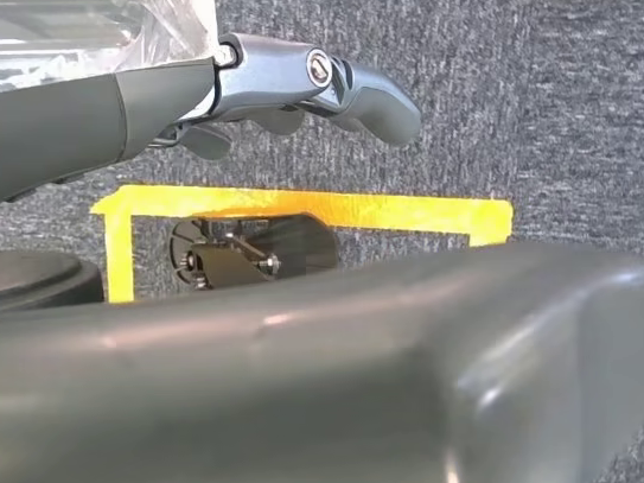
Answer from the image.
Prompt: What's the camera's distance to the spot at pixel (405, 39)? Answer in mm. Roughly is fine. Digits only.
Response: 532

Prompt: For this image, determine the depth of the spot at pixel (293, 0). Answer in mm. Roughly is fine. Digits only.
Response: 538

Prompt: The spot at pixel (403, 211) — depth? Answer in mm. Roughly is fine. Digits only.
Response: 565

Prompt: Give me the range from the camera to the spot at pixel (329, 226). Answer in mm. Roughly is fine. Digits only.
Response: 580

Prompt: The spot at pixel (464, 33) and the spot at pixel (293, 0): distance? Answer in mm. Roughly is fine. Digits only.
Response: 177

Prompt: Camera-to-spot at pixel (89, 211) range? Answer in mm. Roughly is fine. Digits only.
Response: 619

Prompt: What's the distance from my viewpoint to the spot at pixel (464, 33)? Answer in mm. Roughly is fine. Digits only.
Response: 525

